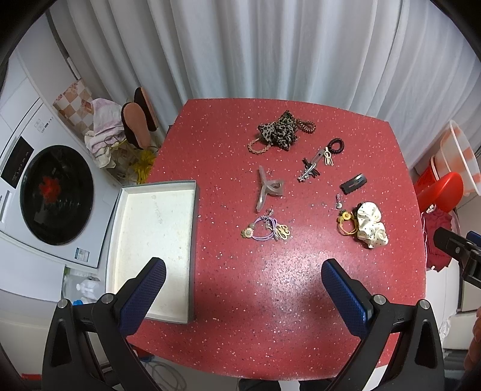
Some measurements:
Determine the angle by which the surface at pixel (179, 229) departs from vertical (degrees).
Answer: 88
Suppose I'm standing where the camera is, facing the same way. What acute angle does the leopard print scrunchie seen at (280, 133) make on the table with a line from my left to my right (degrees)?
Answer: 39
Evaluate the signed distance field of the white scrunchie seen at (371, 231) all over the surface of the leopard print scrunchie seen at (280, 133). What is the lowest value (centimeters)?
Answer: 21.8
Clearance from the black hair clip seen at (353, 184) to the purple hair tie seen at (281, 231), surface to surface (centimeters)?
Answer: 16.0
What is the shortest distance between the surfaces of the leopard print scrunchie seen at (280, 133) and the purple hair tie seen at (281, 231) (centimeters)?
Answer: 15.4
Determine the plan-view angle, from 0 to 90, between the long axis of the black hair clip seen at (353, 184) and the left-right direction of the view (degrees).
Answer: 23
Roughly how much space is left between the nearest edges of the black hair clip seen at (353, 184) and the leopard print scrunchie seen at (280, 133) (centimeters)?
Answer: 15.3
